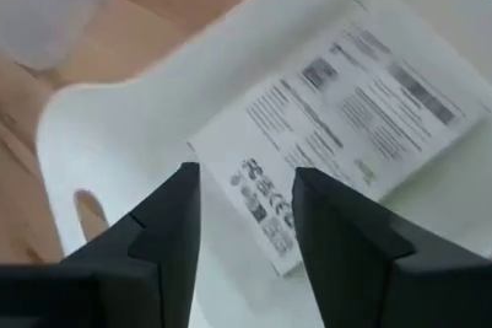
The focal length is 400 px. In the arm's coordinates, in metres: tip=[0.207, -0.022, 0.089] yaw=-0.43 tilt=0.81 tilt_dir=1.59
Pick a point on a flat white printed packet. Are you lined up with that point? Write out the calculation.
Flat white printed packet: at (353, 121)
Going straight down, the gripper lands at: (323, 216)
Offset right in the picture ≈ 0.021 m
Offset up in the picture ≈ 0.041 m
Picture right, in the arm's axes = (cos(yaw), sin(yaw)) = (cos(-0.43), sin(-0.43)) = (0.909, -0.417)
Picture up, in the arm's axes = (-sin(yaw), cos(yaw)) = (0.417, 0.909)
Move = offset right · picture right + offset up · picture up = 0.021 · (0.909, -0.417) + 0.041 · (0.417, 0.909) = (0.036, 0.029) m
Goal = tip + move = (0.207, -0.022) + (0.036, 0.029) = (0.243, 0.007) m
Length of the move = √(0.036² + 0.029²) = 0.046 m
Lined up (within 0.02 m)? 0.046 ≥ 0.02, so no
